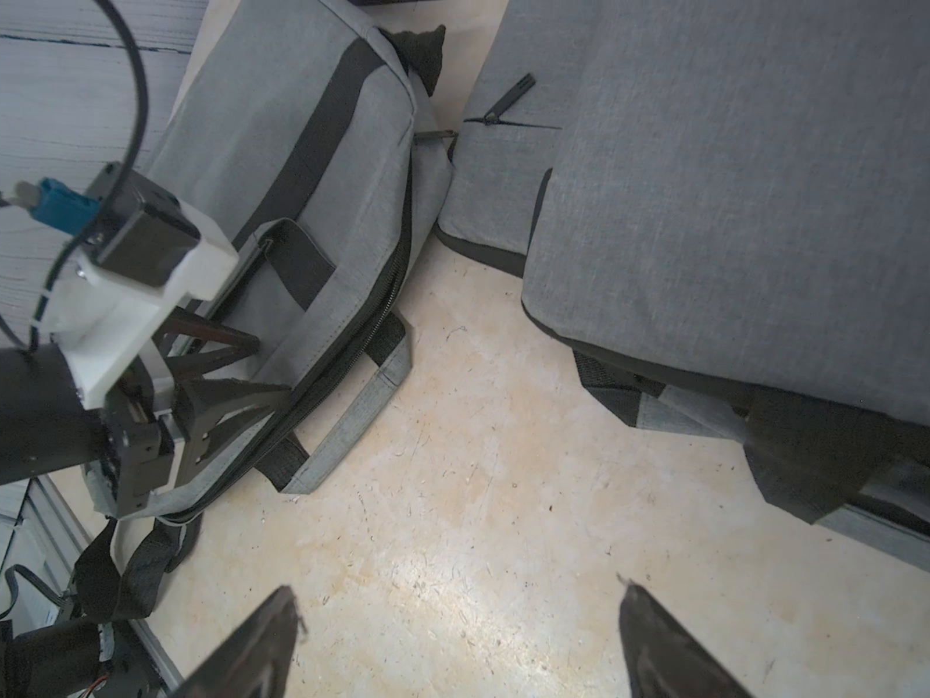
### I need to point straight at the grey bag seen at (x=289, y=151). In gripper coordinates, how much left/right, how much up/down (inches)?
left 5 in, up 4 in

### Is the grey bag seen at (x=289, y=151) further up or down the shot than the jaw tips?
up

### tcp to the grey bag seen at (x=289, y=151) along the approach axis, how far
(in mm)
roughly 270 mm

